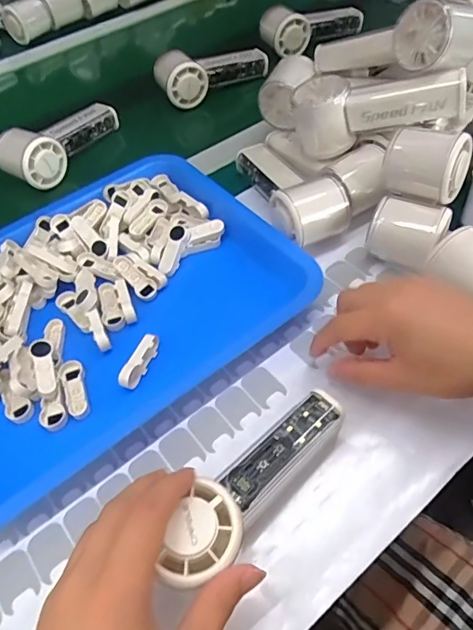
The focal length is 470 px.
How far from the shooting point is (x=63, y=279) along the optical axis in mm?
434

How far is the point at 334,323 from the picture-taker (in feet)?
1.098

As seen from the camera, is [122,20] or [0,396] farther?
[122,20]

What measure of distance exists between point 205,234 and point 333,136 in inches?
6.18

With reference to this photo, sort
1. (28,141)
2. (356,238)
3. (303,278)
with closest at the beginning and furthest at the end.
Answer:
1. (303,278)
2. (356,238)
3. (28,141)

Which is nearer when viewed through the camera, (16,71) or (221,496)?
(221,496)

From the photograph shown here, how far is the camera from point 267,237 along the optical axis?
0.433 m

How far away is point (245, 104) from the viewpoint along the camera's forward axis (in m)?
0.683

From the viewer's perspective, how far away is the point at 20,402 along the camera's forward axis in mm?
370

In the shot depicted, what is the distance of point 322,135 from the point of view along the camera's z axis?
1.508ft

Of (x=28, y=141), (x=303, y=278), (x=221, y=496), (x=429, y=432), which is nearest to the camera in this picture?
(x=221, y=496)

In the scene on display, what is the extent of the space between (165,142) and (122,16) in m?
0.389

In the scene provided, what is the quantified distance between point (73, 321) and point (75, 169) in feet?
0.856

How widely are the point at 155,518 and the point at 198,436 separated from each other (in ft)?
0.412

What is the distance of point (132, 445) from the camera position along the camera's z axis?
348mm

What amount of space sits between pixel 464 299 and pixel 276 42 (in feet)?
1.733

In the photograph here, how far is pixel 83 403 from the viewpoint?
0.365 m

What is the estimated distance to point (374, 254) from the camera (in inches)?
16.80

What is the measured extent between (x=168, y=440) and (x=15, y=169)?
36.7 centimetres

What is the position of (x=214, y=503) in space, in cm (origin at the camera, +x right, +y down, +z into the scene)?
(-1.3, 10.7, 26.7)

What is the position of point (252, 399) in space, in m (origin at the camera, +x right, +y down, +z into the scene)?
(0.012, 0.066, 0.366)

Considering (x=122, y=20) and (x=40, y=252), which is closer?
(x=40, y=252)

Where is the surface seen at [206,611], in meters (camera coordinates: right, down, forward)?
(-0.015, 0.142, 0.227)
